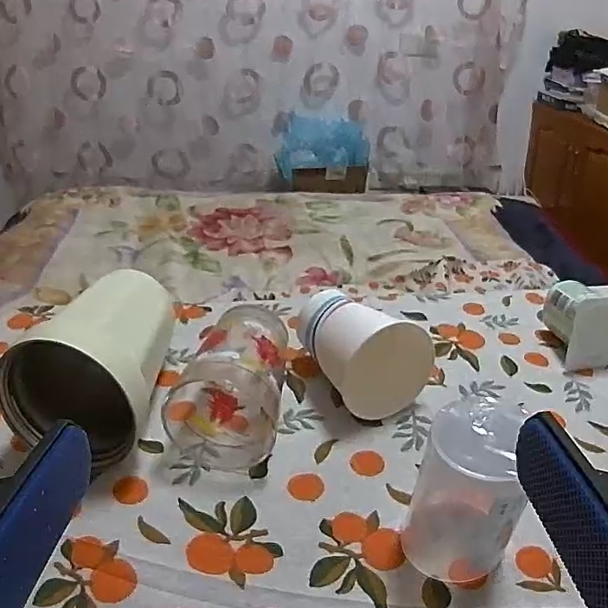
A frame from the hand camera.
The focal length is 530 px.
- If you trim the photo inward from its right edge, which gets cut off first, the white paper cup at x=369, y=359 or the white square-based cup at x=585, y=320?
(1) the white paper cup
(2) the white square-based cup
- 2
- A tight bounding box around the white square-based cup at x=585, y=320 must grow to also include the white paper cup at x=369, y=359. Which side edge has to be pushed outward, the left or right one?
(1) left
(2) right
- 1
